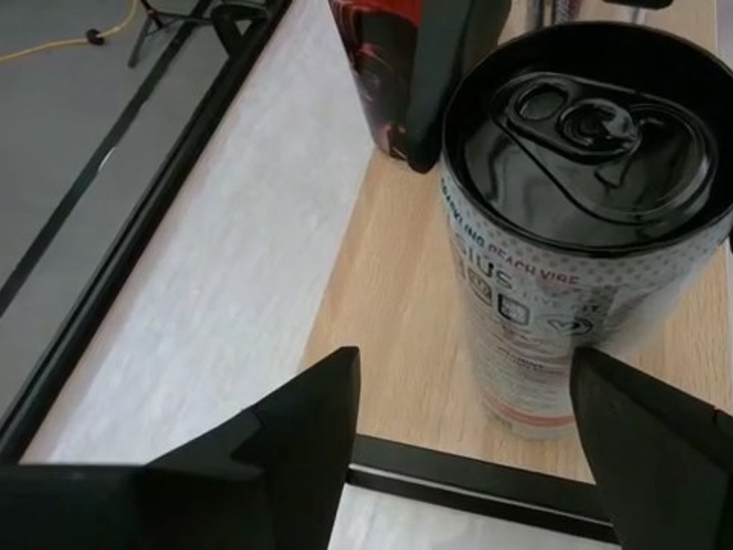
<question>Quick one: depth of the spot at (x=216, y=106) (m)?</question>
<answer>0.573 m.</answer>
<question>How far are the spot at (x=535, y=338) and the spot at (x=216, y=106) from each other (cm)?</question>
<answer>55.0 cm.</answer>
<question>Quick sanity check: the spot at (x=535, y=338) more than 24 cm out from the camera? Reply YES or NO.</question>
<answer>NO.</answer>
